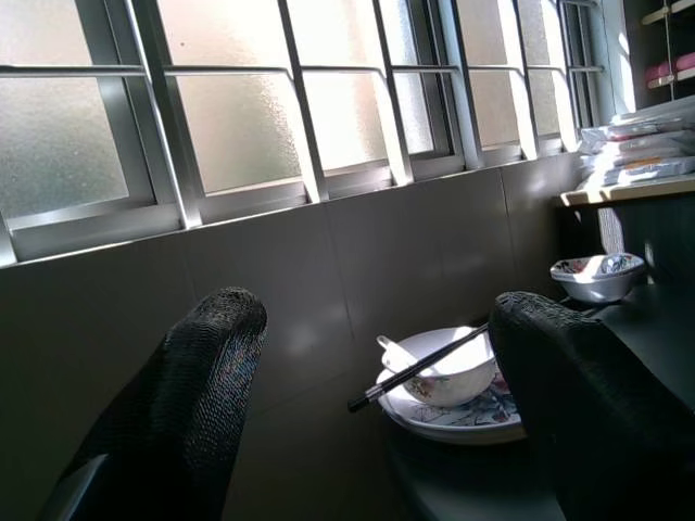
Depth comparison between the spot at pixel (502, 18) and the spot at pixel (291, 264): which is farther? -> That's the spot at pixel (502, 18).
Depth comparison between the spot at pixel (308, 303) and the spot at pixel (160, 276): which is farther? -> That's the spot at pixel (308, 303).
Depth comparison between the spot at pixel (206, 368) and the spot at pixel (22, 99): which is farther? -> That's the spot at pixel (22, 99).
